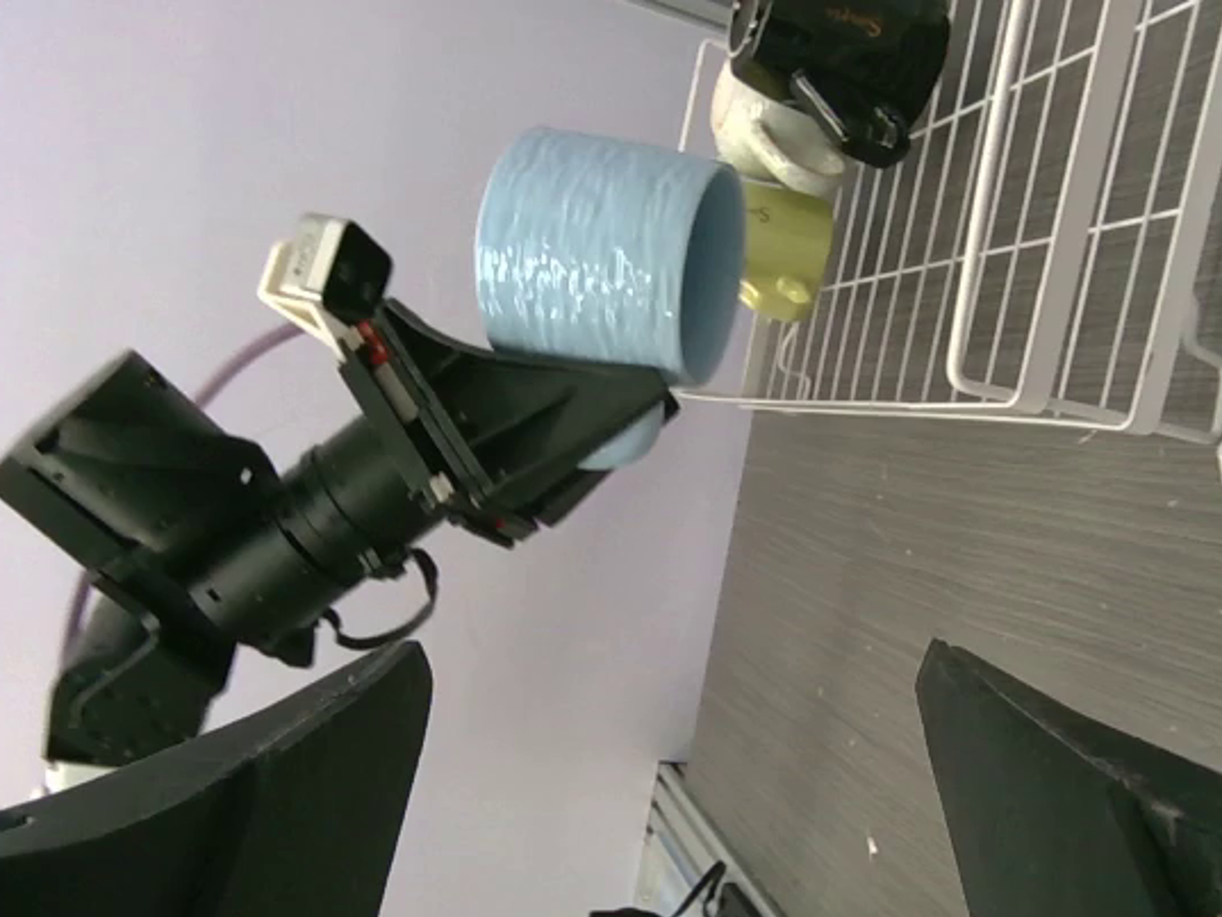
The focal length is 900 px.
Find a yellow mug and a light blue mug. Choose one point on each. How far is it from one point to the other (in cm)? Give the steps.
Yellow mug: at (790, 226), depth ≈ 60.8 cm
Light blue mug: at (613, 244), depth ≈ 32.8 cm
Offset across the image ≈ 14.8 cm
Depth offset = 60.8 − 32.8 = 28.0 cm
Distance = √(offset across the image² + depth offset²) = √(14.8² + 28.0²) = 31.7 cm
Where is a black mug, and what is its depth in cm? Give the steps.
Position in the image: (856, 62)
Edge pixels: (747, 84), (936, 84)
Apparent size = 936 − 747 = 189 px
Real size ≈ 11.2 cm
Distance from the camera = focal length × real size ÷ apparent size = 900 × 11.2 ÷ 189 = 53.3 cm
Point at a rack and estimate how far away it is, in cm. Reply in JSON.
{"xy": [1011, 271], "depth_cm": 49.9}
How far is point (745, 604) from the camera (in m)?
0.798
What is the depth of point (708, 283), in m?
0.371
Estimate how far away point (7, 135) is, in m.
0.664
